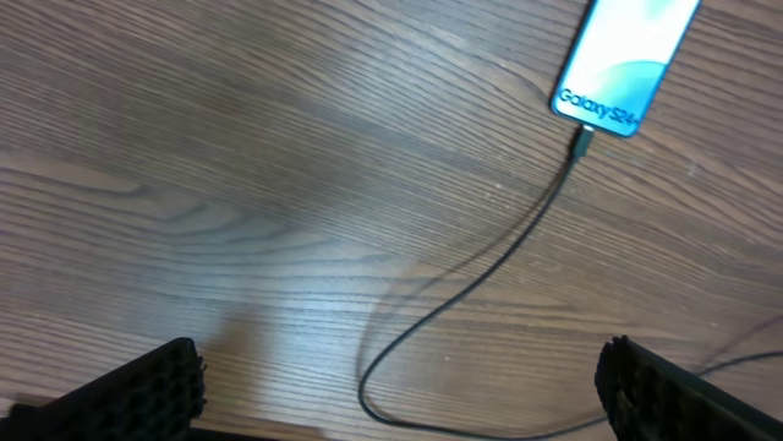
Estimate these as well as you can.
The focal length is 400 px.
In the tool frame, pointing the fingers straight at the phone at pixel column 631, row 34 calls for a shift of 166mm right and 68mm up.
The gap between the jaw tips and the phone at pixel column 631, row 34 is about 293mm.
